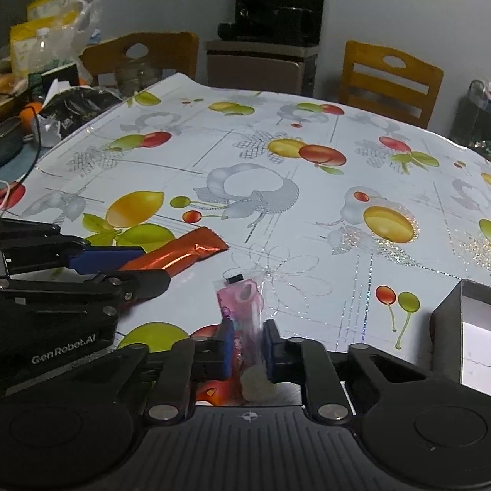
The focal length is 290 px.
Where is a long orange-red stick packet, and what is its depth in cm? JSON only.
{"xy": [201, 243], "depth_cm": 21.3}
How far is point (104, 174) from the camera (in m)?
0.301
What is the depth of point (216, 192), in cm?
27.4
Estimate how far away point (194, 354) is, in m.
0.091
